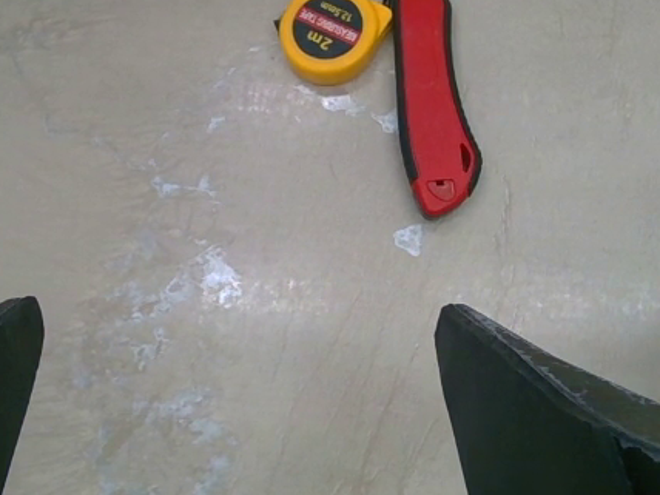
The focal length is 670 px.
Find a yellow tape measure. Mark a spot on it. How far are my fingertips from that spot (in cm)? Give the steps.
Where the fingertips would meet: at (237, 315), depth ~ 14.8 cm
Yellow tape measure: at (332, 25), depth ~ 37.9 cm
Forward = object depth - fingertip depth = 37.9 - 14.8 = 23.1 cm
Right of the fingertips ~ 4.3 cm
Down from the fingertips ~ -12.7 cm
Distance = sqrt(forward**2 + right**2 + down**2) = sqrt(23.1**2 + 4.3**2 + (-12.7)**2) = 26.7 cm
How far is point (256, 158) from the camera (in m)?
0.40
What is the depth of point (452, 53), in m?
0.39
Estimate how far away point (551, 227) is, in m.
0.36
